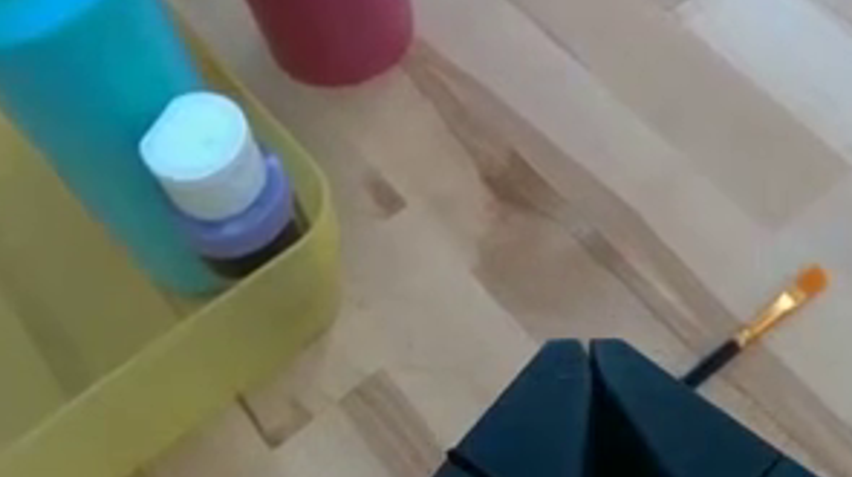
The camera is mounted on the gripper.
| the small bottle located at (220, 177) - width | 0.026 meters |
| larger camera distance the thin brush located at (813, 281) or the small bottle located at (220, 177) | the thin brush |
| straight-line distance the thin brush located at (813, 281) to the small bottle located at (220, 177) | 0.195 meters |
